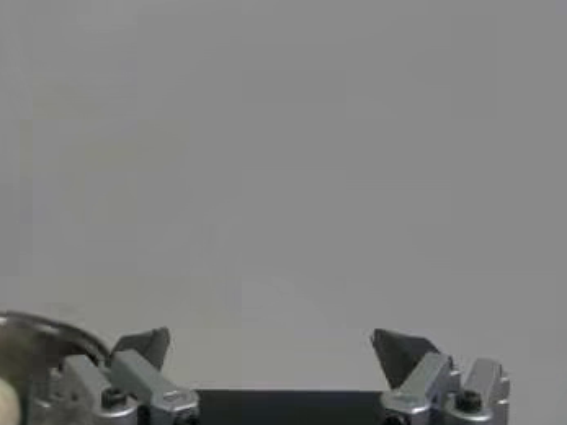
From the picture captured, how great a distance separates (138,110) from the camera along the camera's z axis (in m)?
0.66

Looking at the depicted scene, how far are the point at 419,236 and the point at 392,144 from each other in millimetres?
91

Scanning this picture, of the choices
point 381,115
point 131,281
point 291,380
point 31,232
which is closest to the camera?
point 381,115

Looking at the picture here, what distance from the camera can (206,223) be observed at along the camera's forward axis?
616 mm

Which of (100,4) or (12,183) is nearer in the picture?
(100,4)

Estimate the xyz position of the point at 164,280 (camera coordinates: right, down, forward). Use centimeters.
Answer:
(-14.4, 8.1, 64.2)

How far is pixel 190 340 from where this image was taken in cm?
61.6

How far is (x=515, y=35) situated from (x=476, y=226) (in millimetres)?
177

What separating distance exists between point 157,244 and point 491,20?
1.400 ft

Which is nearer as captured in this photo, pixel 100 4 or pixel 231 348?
pixel 231 348

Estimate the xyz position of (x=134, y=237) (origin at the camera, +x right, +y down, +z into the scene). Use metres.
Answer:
(-0.185, 0.031, 0.662)

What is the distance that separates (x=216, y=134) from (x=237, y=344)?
23.3cm

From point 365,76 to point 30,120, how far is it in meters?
0.48

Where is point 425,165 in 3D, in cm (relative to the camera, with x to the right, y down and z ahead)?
(13.2, -4.4, 51.8)

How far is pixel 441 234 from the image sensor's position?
511mm

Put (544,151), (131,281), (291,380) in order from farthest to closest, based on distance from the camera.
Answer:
1. (131,281)
2. (291,380)
3. (544,151)

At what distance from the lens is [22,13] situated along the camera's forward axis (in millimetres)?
737

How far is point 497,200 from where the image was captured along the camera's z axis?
497 mm

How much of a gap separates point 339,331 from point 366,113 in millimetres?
218

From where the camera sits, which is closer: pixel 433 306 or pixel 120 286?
pixel 433 306

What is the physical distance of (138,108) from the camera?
25.83 inches

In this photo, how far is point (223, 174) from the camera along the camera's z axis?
0.60 m

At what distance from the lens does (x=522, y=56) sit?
501mm
